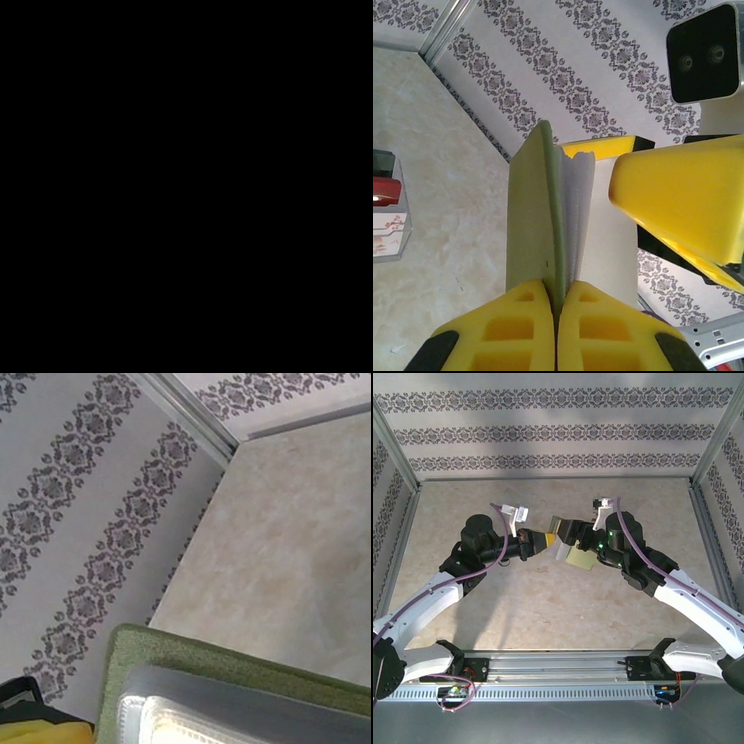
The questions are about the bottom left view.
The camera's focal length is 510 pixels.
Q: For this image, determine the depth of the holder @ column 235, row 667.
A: Its depth is about 10.4 cm.
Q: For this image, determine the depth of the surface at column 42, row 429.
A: Its depth is about 74.6 cm.
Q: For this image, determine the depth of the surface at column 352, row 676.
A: Its depth is about 45.7 cm.
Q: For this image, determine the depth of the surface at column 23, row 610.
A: Its depth is about 73.0 cm.
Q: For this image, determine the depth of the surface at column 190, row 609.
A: Its depth is about 70.8 cm.
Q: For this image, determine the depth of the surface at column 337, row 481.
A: Its depth is about 62.1 cm.
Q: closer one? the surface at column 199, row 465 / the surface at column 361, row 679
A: Closer: the surface at column 361, row 679
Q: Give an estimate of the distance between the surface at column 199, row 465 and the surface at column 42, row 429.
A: 27.3 cm or so.
